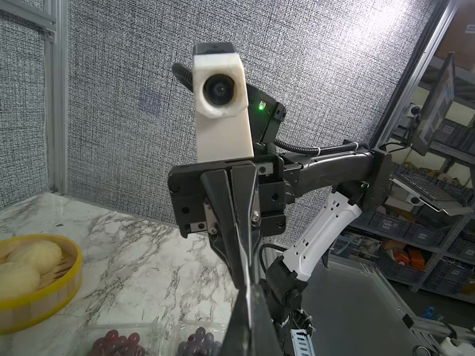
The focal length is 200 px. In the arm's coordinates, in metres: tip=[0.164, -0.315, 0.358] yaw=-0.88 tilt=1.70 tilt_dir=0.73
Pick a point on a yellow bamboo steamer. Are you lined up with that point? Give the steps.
Yellow bamboo steamer: pixel (15, 308)
Where the gripper would land, going straight down: (245, 294)
Gap right in the image ≈ -0.283 m
Gap up in the image ≈ 0.157 m, after correcting for the viewing angle (in raw pixels, the point is below the landing spot)
Image right, in the arm's axes = (cos(yaw), sin(yaw)) = (cos(-0.88), sin(-0.88)) = (0.637, -0.771)
Image up, in the arm's axes = (-sin(yaw), cos(yaw)) = (0.771, 0.637)
Move = gap right * image right + gap up * image up = -0.283 * (0.637, -0.771) + 0.157 * (0.771, 0.637) = (-0.059, 0.318) m
New position = tip + move = (0.164, -0.315) + (-0.059, 0.318) = (0.105, 0.003) m
Distance to move = sqrt((-0.059)^2 + 0.318^2) = 0.323 m
Lined up (within 0.02 m)? 0.323 >= 0.02, so no
